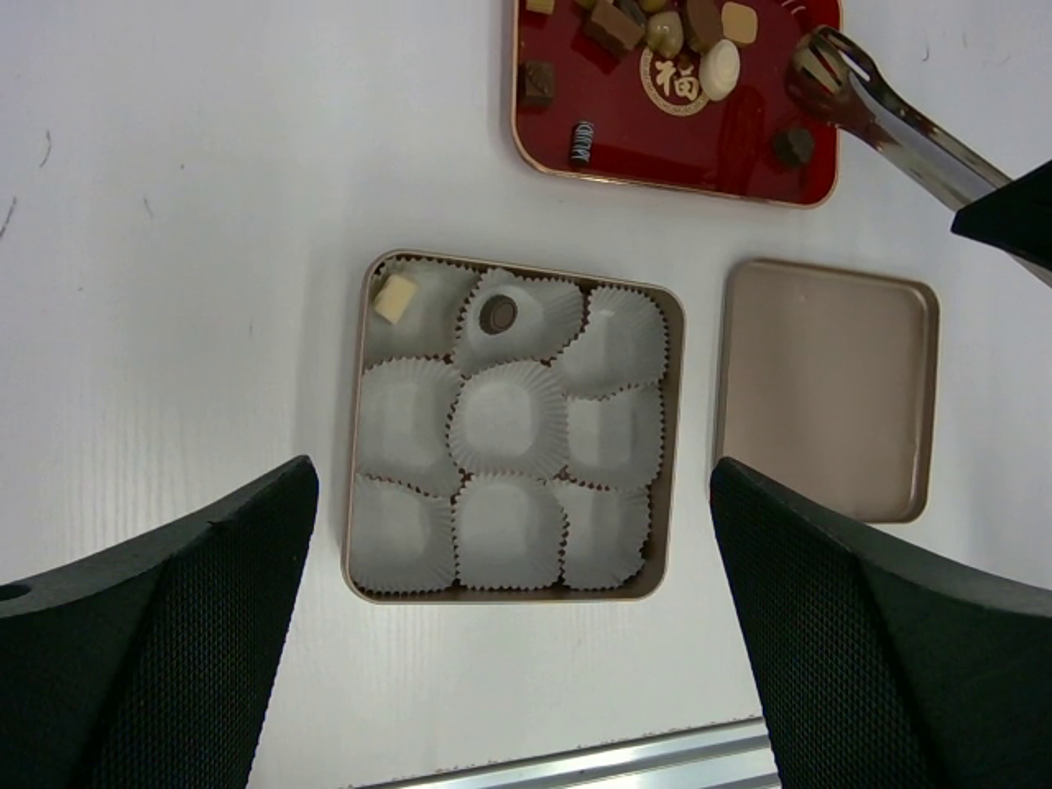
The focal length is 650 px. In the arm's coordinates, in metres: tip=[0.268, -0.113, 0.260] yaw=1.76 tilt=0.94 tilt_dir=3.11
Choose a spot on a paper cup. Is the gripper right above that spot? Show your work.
Paper cup: at (400, 526)
Spot straight below the gripper: (402, 441)
Error right in the image ≈ -0.001 m
Error up in the image ≈ -0.048 m
Image right, in the arm's axes = (cos(yaw), sin(yaw)) = (cos(1.76), sin(1.76)) = (-0.188, 0.982)
Image up, in the arm's axes = (-sin(yaw), cos(yaw)) = (-0.982, -0.188)
Move = error right × image right + error up × image up = -0.001 × (-0.188, 0.982) + (-0.048) × (-0.982, -0.188) = (0.047, 0.008) m
Target = tip + move = (0.268, -0.113) + (0.047, 0.008) = (0.315, -0.105) m
Distance to move = √(0.047² + 0.008²) = 0.048 m
Lined up (within 0.02 m)? 0.048 ≥ 0.02, so no
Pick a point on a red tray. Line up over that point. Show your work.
Red tray: at (659, 138)
Spot straight below the gripper: (402, 441)
Error right in the image ≈ 0.168 m
Error up in the image ≈ 0.199 m
Image right, in the arm's axes = (cos(yaw), sin(yaw)) = (cos(1.76), sin(1.76)) = (-0.188, 0.982)
Image up, in the arm's axes = (-sin(yaw), cos(yaw)) = (-0.982, -0.188)
Move = error right × image right + error up × image up = 0.168 × (-0.188, 0.982) + 0.199 × (-0.982, -0.188) = (-0.227, 0.128) m
Target = tip + move = (0.268, -0.113) + (-0.227, 0.128) = (0.041, 0.015) m
Distance to move = √((-0.227)² + 0.128²) = 0.261 m
Lined up already (within 0.02 m)? 0.261 ≥ 0.02, so no
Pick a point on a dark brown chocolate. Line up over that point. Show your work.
Dark brown chocolate: at (538, 74)
Spot straight below the gripper: (402, 441)
Error right in the image ≈ 0.080 m
Error up in the image ≈ 0.223 m
Image right, in the arm's axes = (cos(yaw), sin(yaw)) = (cos(1.76), sin(1.76)) = (-0.188, 0.982)
Image up, in the arm's axes = (-sin(yaw), cos(yaw)) = (-0.982, -0.188)
Move = error right × image right + error up × image up = 0.080 × (-0.188, 0.982) + 0.223 × (-0.982, -0.188) = (-0.234, 0.037) m
Target = tip + move = (0.268, -0.113) + (-0.234, 0.037) = (0.034, -0.076) m
Distance to move = √((-0.234)² + 0.037²) = 0.237 m
Lined up already (within 0.02 m)? 0.237 ≥ 0.02, so no
